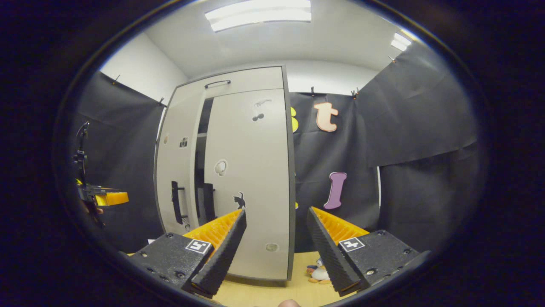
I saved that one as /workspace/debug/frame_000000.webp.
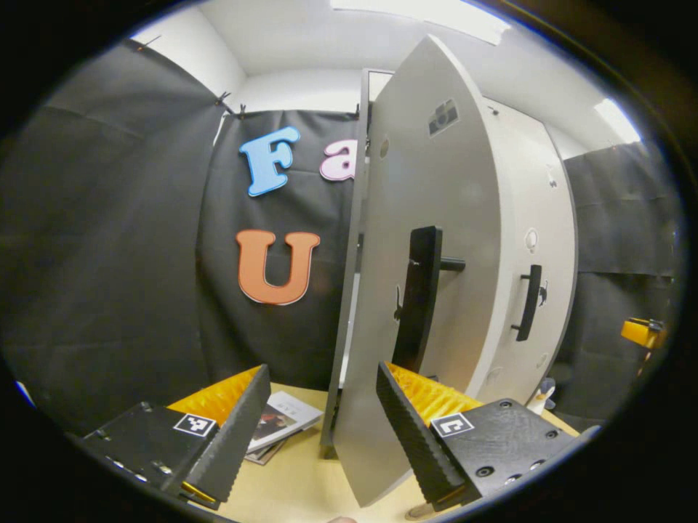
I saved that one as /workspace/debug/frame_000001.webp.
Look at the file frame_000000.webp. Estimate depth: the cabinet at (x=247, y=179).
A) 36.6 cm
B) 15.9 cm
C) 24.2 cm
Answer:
A)
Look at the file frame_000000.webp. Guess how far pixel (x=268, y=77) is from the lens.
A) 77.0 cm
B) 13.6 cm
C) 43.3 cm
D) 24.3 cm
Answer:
C)
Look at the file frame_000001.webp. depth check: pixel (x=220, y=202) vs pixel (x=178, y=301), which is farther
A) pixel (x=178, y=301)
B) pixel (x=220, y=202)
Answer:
B)
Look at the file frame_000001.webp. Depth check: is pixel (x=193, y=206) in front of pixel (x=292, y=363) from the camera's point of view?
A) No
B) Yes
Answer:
B)
